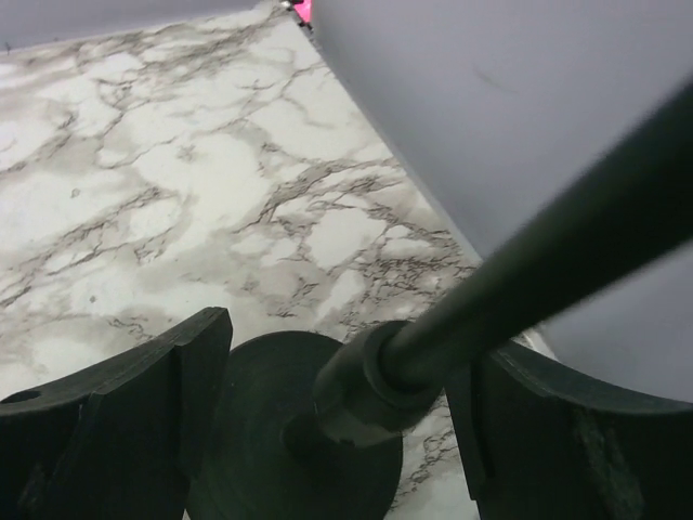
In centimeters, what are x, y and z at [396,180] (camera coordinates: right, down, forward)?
(3.5, -6.1, 31.9)

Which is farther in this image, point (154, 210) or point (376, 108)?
point (376, 108)

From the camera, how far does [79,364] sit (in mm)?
230

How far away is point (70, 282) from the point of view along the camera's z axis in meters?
0.253

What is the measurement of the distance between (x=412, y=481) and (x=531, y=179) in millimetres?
190

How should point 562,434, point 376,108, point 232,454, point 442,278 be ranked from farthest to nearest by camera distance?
point 376,108
point 442,278
point 232,454
point 562,434

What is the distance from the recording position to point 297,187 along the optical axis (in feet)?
1.004

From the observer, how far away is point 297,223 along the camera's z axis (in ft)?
0.953

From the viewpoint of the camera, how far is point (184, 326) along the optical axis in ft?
0.398

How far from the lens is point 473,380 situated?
0.107 m

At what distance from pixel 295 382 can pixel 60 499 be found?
0.514 ft

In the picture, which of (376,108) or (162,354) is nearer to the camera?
(162,354)

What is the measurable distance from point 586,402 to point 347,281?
212mm

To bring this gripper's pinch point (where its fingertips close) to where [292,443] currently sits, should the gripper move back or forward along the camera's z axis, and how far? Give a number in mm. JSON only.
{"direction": "forward", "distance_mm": 55}

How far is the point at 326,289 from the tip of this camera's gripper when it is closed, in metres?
0.119

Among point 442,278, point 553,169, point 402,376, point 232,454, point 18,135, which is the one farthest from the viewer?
point 18,135

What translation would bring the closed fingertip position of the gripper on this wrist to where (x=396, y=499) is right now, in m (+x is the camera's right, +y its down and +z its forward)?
(0.030, 0.100, 0.063)

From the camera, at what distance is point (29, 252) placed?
26.0 cm

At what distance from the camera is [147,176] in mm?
299

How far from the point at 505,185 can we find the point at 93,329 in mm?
272

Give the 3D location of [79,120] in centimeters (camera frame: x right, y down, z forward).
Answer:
(-20.5, -10.7, 31.9)

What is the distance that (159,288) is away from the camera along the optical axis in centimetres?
25.7

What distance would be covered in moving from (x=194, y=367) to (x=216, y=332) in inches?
0.80

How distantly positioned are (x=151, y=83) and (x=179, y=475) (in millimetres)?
336

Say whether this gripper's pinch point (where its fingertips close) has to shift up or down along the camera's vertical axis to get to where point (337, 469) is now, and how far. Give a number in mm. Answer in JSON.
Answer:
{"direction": "down", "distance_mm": 80}

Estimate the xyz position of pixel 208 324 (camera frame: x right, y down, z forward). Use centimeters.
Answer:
(-4.2, 1.9, 12.8)

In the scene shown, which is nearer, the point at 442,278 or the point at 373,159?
the point at 442,278
